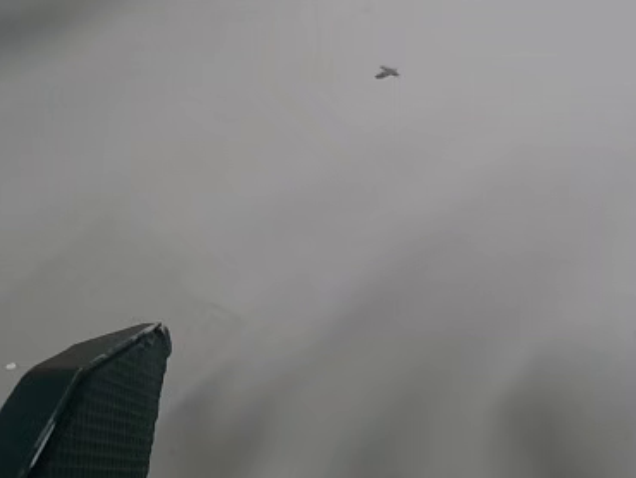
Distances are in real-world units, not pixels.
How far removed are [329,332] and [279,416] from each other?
0.025 m

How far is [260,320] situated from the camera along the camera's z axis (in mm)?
169

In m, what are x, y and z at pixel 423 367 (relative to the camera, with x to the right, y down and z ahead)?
(0.025, 0.030, 0.158)

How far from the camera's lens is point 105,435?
78 mm

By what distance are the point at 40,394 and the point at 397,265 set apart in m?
0.118

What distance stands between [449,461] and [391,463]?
12mm

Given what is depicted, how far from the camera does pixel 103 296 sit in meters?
0.176

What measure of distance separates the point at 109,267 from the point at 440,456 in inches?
3.90

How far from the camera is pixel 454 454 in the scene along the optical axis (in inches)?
5.61

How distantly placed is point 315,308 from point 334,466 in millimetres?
42

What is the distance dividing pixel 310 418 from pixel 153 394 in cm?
6.1

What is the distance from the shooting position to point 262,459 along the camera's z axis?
14.4cm

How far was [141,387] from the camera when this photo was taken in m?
0.092

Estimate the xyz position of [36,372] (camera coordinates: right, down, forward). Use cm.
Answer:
(-3.2, 1.5, 7.8)

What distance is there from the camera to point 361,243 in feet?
0.608

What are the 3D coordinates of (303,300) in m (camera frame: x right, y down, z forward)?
(-0.004, 0.016, 0.173)

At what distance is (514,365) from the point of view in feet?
0.512

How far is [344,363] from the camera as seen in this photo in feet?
0.525
